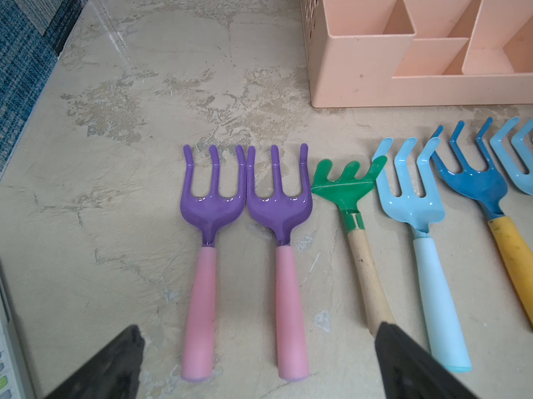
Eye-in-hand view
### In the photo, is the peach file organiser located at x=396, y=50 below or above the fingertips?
above

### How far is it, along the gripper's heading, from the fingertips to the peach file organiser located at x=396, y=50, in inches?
8.4

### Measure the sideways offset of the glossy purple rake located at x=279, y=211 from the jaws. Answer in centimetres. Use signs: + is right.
1.6

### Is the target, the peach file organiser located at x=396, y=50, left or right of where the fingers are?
right

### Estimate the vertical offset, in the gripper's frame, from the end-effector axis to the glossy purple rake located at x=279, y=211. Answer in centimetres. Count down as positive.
3.6

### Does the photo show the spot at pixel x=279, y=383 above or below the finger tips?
below

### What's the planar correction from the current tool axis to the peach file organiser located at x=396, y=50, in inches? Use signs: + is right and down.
5.2, -4.2

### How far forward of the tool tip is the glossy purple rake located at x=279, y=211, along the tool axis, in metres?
0.163

